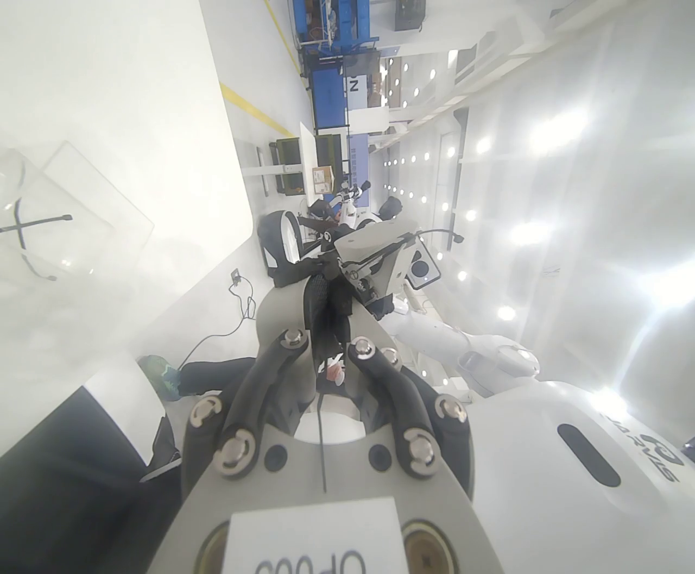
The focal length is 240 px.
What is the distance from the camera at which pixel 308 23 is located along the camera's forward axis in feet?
13.449

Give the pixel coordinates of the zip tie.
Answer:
(321, 436)

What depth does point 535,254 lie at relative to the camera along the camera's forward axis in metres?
4.327

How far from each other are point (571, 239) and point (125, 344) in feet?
17.943

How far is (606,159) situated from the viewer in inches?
135.81

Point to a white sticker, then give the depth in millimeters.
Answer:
(311, 535), 47 millimeters

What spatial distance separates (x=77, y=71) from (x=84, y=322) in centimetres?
24.1

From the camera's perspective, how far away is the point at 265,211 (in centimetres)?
253.3

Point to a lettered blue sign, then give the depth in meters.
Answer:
[354,86], 5.049 meters

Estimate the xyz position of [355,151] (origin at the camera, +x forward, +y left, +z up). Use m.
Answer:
(5.859, -0.522, 3.235)

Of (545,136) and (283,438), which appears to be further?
(545,136)

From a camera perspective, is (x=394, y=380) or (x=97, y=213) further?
(x=97, y=213)

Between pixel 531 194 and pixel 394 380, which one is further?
pixel 531 194

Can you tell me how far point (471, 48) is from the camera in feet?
15.022

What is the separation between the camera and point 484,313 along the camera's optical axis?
5.215 m

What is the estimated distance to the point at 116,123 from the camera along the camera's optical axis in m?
0.271

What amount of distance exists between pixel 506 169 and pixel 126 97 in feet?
19.341

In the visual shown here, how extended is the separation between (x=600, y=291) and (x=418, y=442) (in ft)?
17.465

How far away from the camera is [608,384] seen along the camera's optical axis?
3619 millimetres

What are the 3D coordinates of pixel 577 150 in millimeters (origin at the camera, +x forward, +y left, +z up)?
(3736, -3753, 2071)
